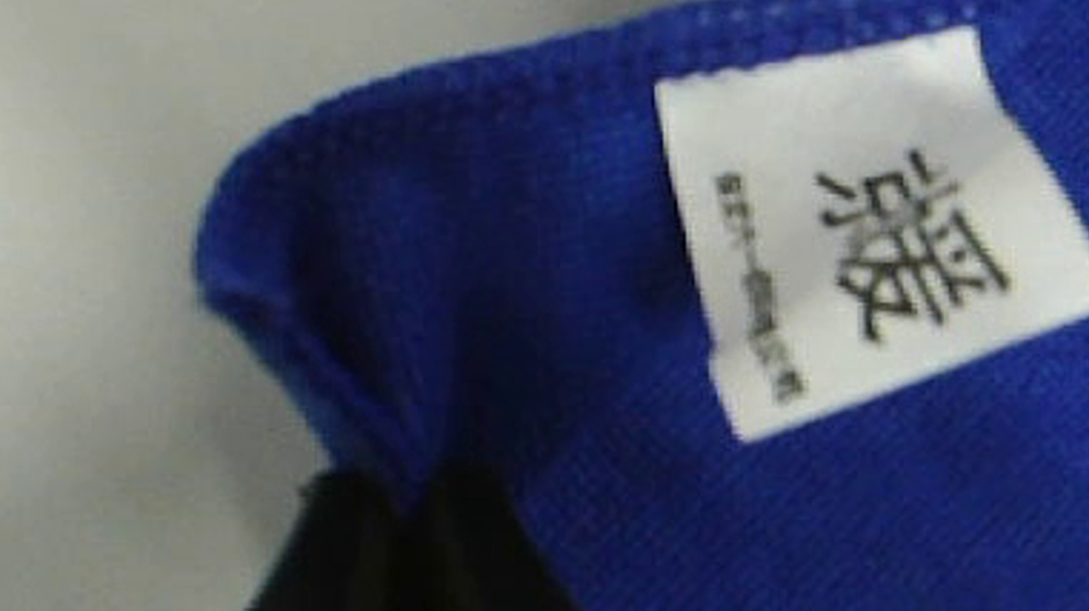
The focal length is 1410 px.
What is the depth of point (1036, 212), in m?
0.15
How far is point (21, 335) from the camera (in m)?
0.16
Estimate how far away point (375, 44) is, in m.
0.17
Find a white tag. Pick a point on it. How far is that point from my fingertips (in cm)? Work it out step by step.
Where the fingertips would meet: at (394, 576), depth ≈ 12.1 cm
White tag: at (878, 229), depth ≈ 15.1 cm
Forward = object depth - fingertip depth = 15.1 - 12.1 = 3.0 cm
Right of the fingertips ≈ 5.2 cm
Down from the fingertips ≈ -2.9 cm
Distance = √(forward² + right² + down²) = √(3.0² + 5.2² + (-2.9)²) = 6.7 cm
